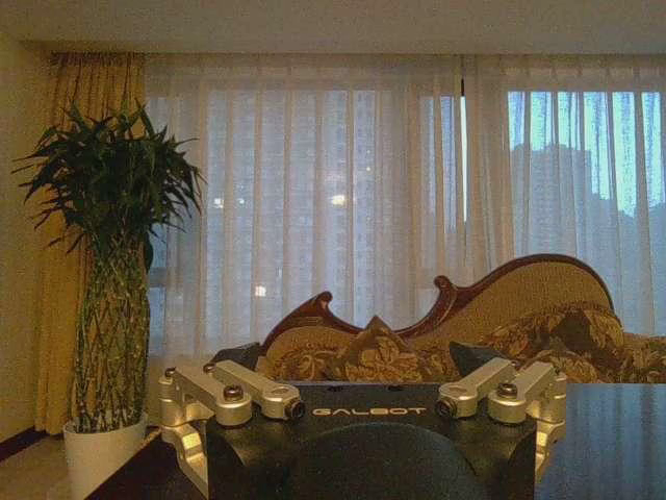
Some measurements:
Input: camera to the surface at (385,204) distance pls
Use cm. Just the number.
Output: 253
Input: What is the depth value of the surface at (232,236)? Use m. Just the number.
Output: 2.51
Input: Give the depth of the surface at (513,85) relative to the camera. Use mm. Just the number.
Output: 2580
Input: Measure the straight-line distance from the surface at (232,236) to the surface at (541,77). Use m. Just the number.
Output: 2.19
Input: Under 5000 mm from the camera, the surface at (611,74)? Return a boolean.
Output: true
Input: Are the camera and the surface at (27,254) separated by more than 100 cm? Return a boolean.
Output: true
